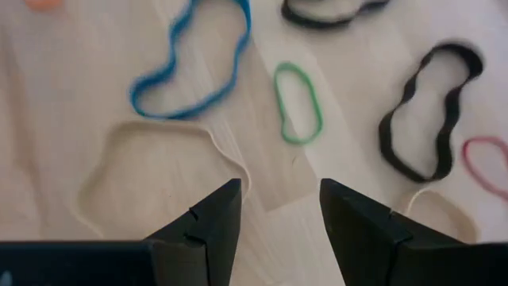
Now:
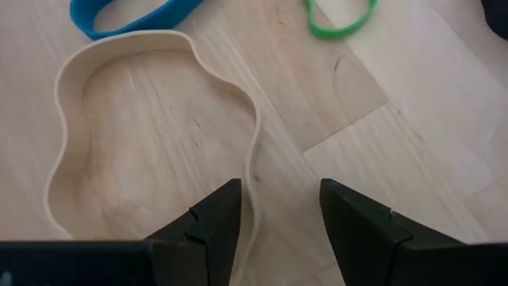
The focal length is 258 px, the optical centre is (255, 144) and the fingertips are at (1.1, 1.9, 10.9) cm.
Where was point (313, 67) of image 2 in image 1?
[280, 160]
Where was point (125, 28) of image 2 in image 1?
[165, 115]
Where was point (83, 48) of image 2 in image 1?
[131, 119]
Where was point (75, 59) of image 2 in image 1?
[122, 124]
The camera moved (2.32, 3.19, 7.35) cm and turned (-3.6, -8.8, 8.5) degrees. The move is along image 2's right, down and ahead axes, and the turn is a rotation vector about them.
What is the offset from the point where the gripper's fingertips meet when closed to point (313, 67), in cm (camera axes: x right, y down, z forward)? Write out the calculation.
Same point in image 1: (280, 160)
Lens distortion: small
Corrected for the turn = (280, 160) rotated by (3.6, 8.8, -8.5) degrees = (322, 137)
Parallax in y = 137 - 67 = 70 px
Pixels from centre = 137 - 144 = -7 px
Depth = (focal length · move down - pixels from centre · move ahead) / parallax = (258 · 3.19 - (-7) · 7.35) / 70 = (823.02 - (-51.45)) / 70 = 874.47 / 70 = 12.5 cm
Right of the camera = (x - centre x) · depth / focal length = (313 - 255) · 12.5 / 258 = 2.8 cm
Down from the camera = (y - centre y) · depth / focal length = (67 - 144) · 12.5 / 258 = -3.7 cm
Offset = (right, down, depth) - fingertips = (2.8, -3.7, 12.5) - (1.1, 1.9, 10.9) = (1.7, -5.6, 1.6) cm
Between the fingers? no
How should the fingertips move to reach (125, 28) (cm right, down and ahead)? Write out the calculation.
Same point in image 1: (165, 115)
Lens distortion: small
Corrected for the turn = (165, 115) rotated by (3.6, 8.8, -8.5) degrees = (203, 110)
Parallax in y = 110 - 28 = 82 px
Pixels from centre = 110 - 144 = -34 px
Depth = (focal length · move down - pixels from centre · move ahead) / parallax = (258 · 3.19 - (-34) · 7.35) / 82 = (823.02 - (-249.9)) / 82 = 1072.92 / 82 = 13.1 cm
Right of the camera = (x - centre x) · depth / focal length = (125 - 255) · 13.1 / 258 = -6.6 cm
Down from the camera = (y - centre y) · depth / focal length = (28 - 144) · 13.1 / 258 = -5.9 cm
Offset = (right, down, depth) - fingertips = (-6.6, -5.9, 13.1) - (1.1, 1.9, 10.9) = (-7.7, -7.8, 2.2) cm
Between the fingers? no
